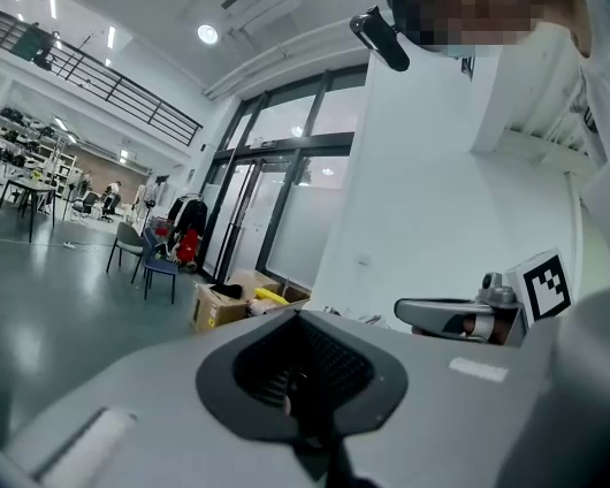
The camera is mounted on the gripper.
Would the spot at pixel <404, 275> be more than 2 ft from the camera in this shot? True or false?
Answer:
True
Calculate the distance from the spot at pixel <426, 310> to the spot at pixel <152, 100>. Round it.
Answer:
20 ft
I'm wondering how far the spot at pixel <349, 279> is from the spot at pixel <416, 112>. Round it.
Answer:
6 ft
